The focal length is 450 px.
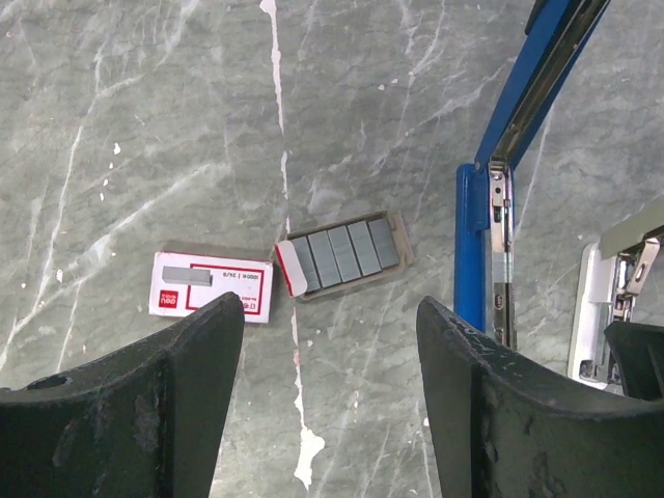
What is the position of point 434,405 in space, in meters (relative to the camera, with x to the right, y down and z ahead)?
(0.027, 0.042, 0.119)

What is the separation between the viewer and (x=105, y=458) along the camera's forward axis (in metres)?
0.066

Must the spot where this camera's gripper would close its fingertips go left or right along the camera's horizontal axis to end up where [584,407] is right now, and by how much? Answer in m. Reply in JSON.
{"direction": "right", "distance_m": 0.036}

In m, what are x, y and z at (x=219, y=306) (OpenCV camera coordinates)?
(-0.032, 0.016, 0.127)

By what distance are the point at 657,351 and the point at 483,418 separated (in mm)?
217

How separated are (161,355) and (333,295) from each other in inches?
8.01

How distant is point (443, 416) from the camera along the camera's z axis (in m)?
0.108

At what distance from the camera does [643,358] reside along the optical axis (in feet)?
0.793

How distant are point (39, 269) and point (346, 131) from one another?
20.5 cm

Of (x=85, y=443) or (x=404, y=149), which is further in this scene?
(x=404, y=149)

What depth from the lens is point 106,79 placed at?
27.8cm

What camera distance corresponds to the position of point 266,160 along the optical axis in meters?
0.290

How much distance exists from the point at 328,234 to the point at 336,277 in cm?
2.8

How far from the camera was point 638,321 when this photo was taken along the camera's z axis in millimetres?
324

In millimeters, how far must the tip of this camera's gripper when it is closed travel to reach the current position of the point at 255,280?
127

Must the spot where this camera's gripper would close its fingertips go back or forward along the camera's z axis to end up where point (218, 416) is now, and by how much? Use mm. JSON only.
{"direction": "back", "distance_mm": 27}

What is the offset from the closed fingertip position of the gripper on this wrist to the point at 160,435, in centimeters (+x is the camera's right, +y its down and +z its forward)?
(-3.1, 1.7, -6.4)

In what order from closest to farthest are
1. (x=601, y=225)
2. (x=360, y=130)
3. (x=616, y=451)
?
(x=616, y=451), (x=360, y=130), (x=601, y=225)

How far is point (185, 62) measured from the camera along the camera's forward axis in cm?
28.5

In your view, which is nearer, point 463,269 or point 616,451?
point 616,451

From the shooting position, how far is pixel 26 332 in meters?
0.263

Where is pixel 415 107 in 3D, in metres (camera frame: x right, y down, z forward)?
(0.058, -0.097, 0.307)

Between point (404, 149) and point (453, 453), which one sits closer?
point (453, 453)

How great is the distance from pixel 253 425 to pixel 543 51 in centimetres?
26.9

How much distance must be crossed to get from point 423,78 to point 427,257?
12.5cm

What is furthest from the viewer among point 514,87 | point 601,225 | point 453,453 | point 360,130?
point 601,225

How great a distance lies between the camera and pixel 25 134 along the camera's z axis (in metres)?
0.269
